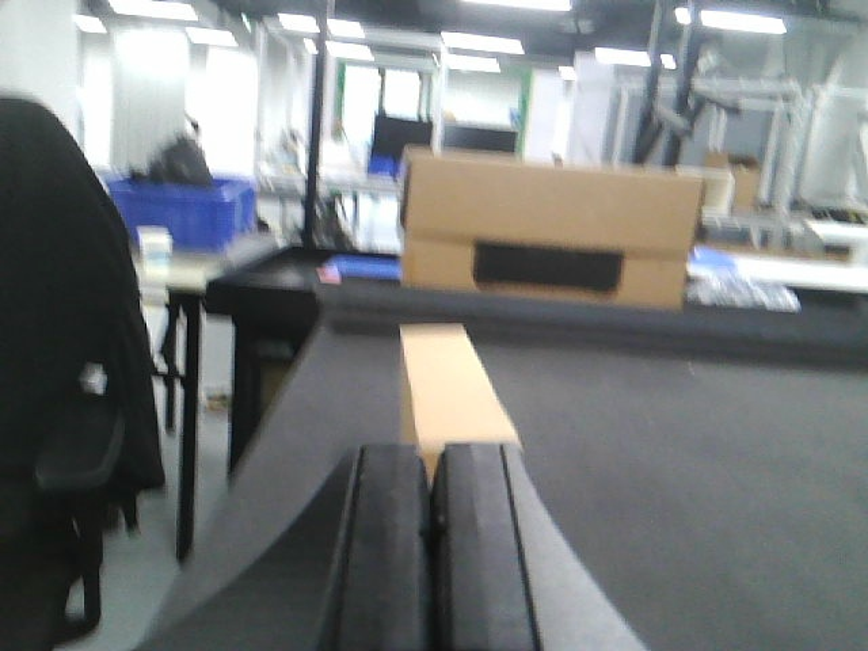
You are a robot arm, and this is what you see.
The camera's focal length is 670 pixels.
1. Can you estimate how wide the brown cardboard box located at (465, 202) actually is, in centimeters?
20.8 cm.
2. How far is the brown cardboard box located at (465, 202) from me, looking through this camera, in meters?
1.061 m.
